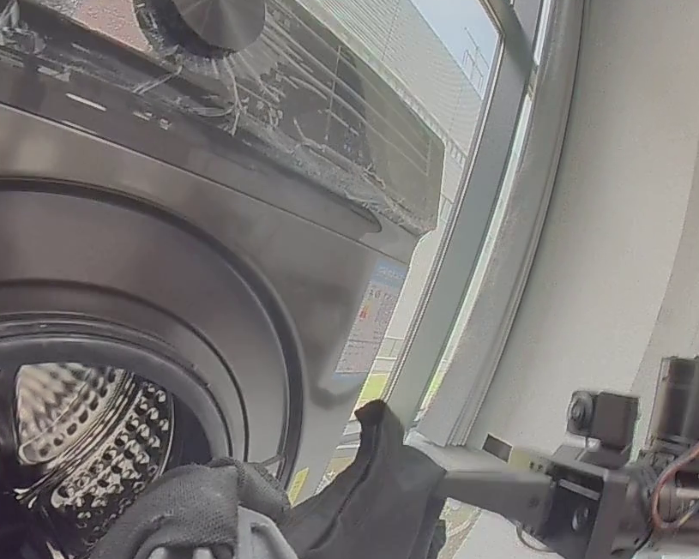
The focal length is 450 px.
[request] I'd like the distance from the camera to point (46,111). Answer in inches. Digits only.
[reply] 6
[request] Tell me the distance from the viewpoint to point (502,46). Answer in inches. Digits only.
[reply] 81
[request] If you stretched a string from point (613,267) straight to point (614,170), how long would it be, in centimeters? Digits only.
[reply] 49
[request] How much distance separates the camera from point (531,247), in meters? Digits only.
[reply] 2.26
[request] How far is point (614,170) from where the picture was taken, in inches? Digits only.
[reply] 87
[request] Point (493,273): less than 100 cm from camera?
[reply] no
